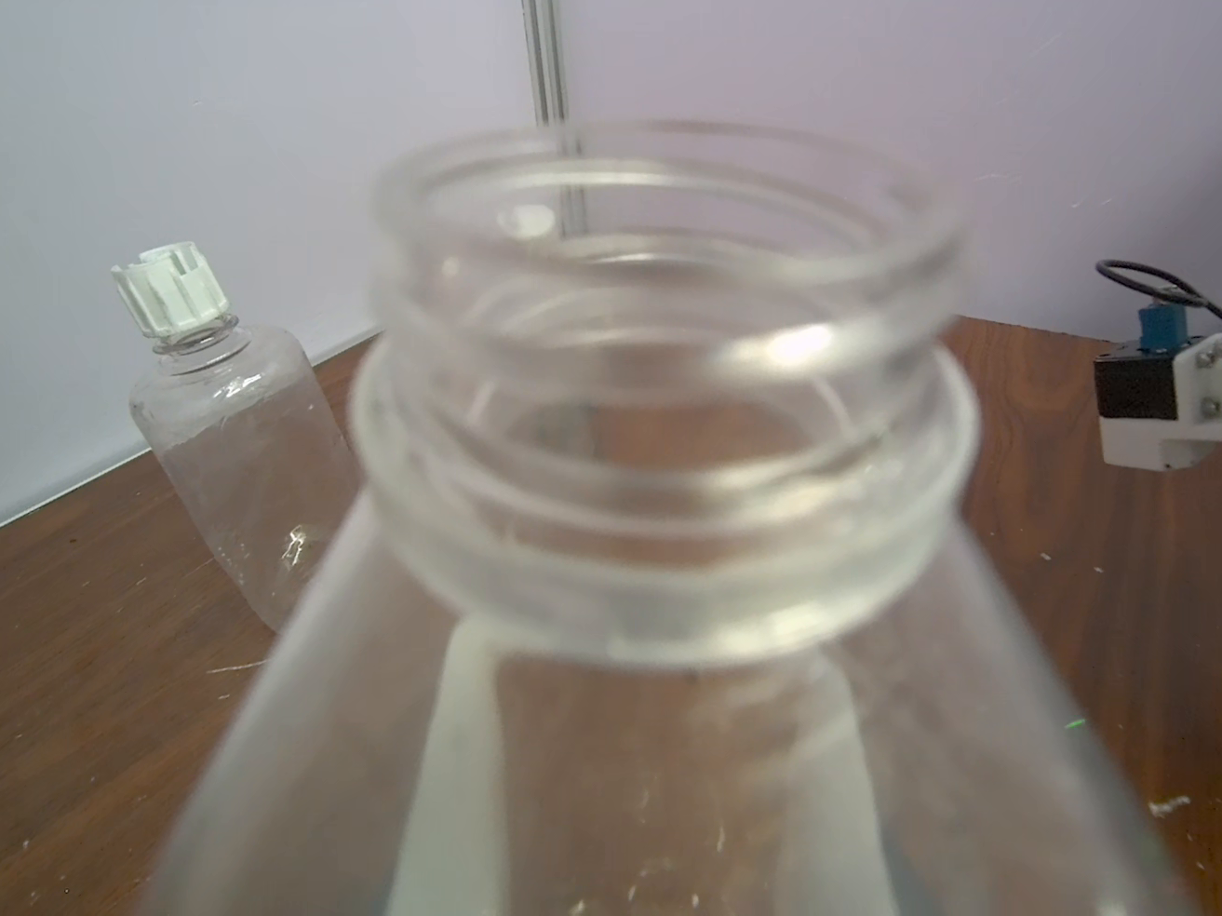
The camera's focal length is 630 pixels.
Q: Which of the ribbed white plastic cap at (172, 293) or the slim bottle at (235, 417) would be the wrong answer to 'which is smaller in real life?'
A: the slim bottle
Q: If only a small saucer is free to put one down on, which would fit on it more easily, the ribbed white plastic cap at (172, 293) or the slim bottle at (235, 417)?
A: the ribbed white plastic cap
